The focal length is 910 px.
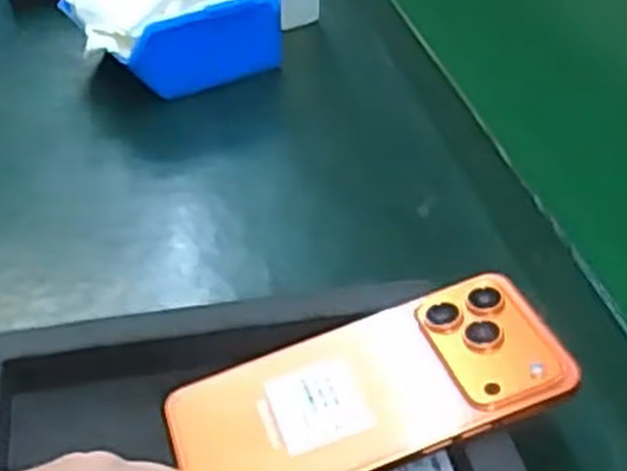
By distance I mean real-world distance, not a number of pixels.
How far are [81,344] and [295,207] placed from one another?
176mm

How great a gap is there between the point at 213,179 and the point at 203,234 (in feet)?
0.190

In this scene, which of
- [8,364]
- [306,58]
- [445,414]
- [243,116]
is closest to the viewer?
[445,414]

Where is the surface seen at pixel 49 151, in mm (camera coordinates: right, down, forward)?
(-175, -56, 600)

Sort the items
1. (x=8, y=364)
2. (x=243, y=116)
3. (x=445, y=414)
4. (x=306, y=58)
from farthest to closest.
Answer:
1. (x=306, y=58)
2. (x=243, y=116)
3. (x=8, y=364)
4. (x=445, y=414)

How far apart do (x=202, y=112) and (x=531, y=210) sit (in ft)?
0.792

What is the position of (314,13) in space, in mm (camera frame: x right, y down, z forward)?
(1, -183, 742)

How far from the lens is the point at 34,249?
518 mm

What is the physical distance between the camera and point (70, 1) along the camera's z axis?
65.9 cm

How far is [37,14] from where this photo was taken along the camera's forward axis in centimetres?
74.8

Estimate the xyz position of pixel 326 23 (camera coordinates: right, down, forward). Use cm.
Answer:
(1.1, -17.7, 75.1)

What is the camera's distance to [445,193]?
562 mm

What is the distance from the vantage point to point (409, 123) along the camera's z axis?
0.624 meters

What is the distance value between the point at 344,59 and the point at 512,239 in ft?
0.784

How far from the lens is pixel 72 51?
2.374 feet

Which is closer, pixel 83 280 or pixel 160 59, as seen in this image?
pixel 83 280

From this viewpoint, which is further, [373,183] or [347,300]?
[373,183]

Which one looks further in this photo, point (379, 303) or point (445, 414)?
point (379, 303)

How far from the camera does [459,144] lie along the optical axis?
0.601m

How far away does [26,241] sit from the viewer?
525mm

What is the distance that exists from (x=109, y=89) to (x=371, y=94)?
193 millimetres

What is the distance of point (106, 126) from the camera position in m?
0.627

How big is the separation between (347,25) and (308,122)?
0.534ft
